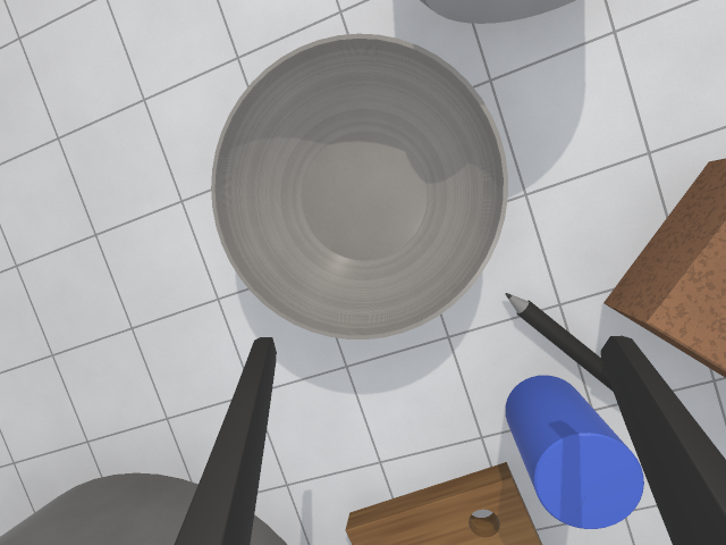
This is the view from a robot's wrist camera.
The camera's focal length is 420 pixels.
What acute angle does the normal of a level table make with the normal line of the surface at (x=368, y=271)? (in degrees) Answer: 33 deg
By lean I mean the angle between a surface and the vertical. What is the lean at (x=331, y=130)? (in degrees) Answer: 58 deg
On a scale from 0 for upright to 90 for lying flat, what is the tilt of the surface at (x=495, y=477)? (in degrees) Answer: 1 deg
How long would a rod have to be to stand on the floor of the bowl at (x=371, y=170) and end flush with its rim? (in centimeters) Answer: 3.0 centimetres
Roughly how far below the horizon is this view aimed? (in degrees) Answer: 79 deg
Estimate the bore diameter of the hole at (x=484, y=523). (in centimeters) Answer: 1.4 centimetres
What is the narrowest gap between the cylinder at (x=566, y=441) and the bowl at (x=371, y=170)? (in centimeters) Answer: 5.3 centimetres
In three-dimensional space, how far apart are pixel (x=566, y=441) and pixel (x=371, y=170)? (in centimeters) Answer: 13.0 centimetres
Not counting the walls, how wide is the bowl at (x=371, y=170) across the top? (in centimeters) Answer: 11.2 centimetres
